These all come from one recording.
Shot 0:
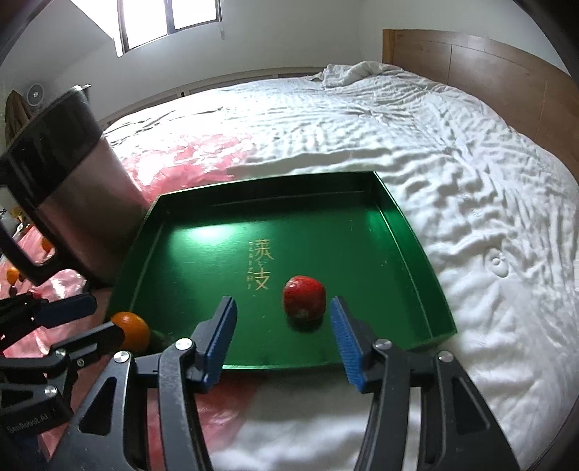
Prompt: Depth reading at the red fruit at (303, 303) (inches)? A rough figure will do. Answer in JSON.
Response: {"estimate_in": 6}

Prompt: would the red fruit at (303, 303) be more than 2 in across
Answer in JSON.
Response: {"estimate": false}

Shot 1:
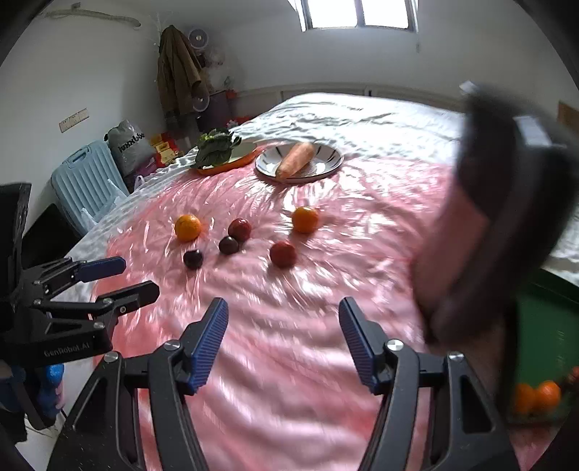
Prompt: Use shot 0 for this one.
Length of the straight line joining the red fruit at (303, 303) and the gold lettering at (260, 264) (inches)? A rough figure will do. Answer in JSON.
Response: {"estimate_in": 3}

